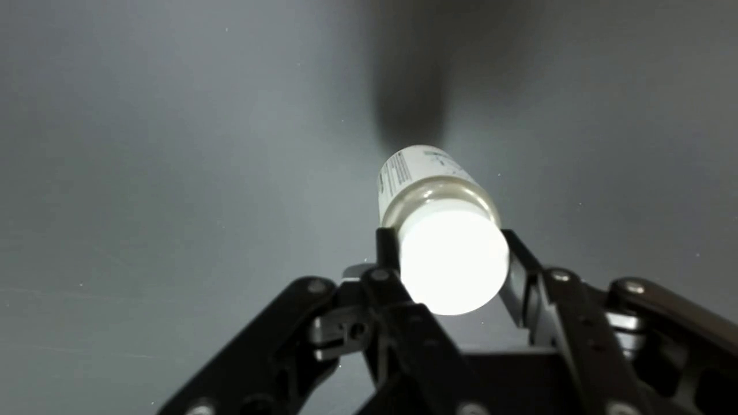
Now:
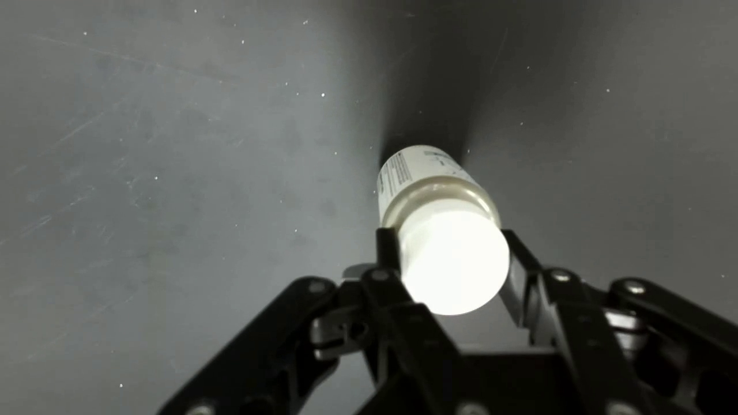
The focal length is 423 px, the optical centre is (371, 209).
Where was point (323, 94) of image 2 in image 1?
hidden
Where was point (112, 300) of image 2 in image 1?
out of view
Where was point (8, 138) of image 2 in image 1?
out of view
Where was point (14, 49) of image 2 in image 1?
hidden
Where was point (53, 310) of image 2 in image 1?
out of view
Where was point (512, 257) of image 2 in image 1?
on the gripper
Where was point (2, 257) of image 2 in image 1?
out of view
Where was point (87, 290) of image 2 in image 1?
out of view
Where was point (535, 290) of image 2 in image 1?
on the gripper
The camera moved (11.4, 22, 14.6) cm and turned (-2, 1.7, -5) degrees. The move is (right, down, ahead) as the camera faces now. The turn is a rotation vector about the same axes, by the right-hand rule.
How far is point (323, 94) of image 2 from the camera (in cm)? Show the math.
Same point in image 1: hidden, so can't triangulate
Depth by eye ≈ 24.5 cm
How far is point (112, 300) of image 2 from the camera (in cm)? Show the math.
Same point in image 1: out of view, so can't triangulate
Depth by eye ≈ 29.9 cm
